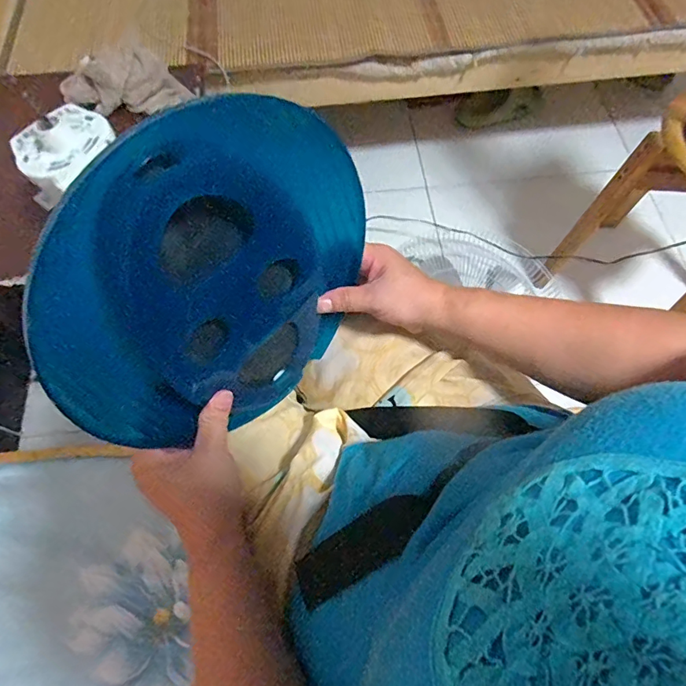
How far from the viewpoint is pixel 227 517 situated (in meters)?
0.330

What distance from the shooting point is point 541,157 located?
1.224 metres

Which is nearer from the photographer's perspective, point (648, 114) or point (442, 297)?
point (442, 297)

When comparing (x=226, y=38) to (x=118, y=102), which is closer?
(x=118, y=102)

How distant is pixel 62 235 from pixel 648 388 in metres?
0.313

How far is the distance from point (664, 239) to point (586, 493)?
123.9cm

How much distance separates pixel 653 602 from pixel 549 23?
44.86 inches

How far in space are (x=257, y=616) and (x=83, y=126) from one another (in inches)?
19.80

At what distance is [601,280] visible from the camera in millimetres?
1063

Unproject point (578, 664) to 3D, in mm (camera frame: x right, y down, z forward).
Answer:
(81, 110, 156)

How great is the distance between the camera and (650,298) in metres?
1.068

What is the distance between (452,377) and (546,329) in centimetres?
9.9

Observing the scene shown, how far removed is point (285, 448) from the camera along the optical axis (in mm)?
406

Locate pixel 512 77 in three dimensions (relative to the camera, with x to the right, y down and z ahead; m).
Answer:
(0.360, -0.564, 0.968)

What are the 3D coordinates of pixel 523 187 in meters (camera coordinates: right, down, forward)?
(0.486, -0.418, 1.227)

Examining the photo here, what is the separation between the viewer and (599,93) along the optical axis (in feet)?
4.148

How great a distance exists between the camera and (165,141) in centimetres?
24.7

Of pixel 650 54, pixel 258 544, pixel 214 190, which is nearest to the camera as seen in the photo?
pixel 214 190

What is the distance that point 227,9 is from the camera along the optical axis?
3.212ft

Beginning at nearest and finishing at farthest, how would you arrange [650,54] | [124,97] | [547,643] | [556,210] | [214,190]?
[547,643] → [214,190] → [124,97] → [650,54] → [556,210]

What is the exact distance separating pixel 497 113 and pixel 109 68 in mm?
1075

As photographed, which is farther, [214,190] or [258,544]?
[258,544]

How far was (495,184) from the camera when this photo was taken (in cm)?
122.9
